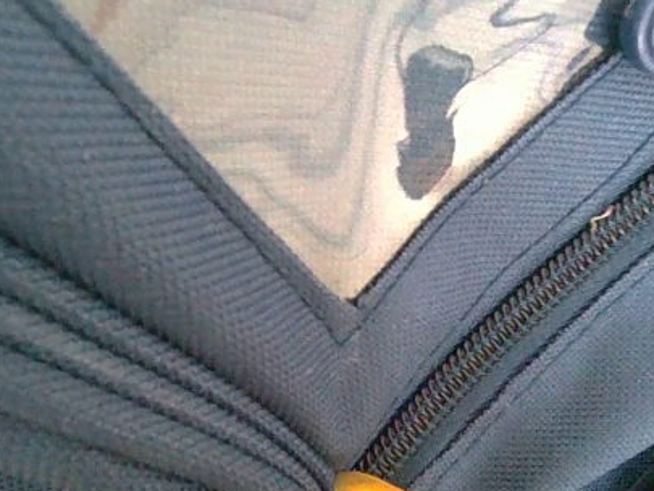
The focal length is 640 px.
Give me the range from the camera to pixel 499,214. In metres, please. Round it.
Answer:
0.10
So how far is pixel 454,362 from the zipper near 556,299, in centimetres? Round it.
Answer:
2
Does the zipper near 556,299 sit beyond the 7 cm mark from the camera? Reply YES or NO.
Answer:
YES
